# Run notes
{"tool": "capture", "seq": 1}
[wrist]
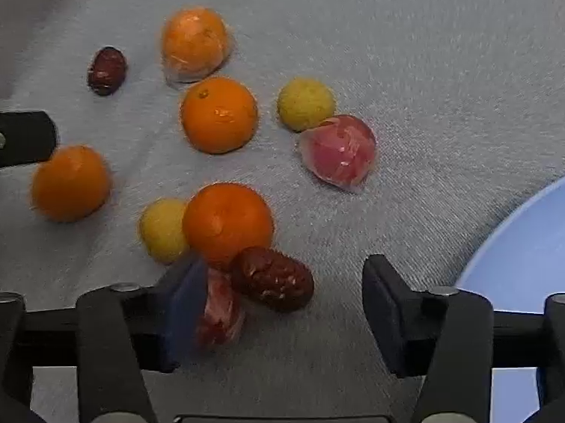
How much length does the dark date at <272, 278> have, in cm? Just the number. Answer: 3.4
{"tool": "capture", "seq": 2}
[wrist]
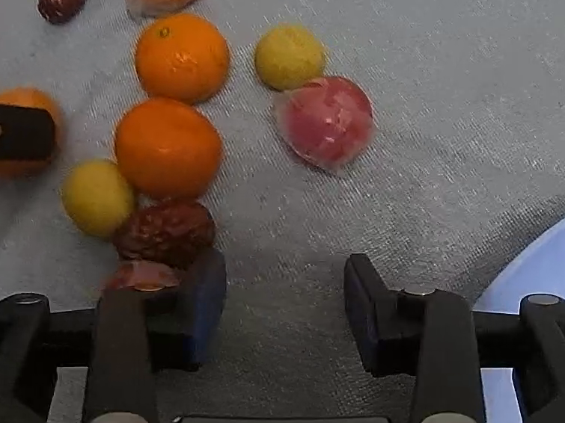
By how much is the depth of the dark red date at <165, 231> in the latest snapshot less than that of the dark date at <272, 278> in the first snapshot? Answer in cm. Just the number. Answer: 3.8
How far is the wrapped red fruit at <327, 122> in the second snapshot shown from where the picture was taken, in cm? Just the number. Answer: 18.3
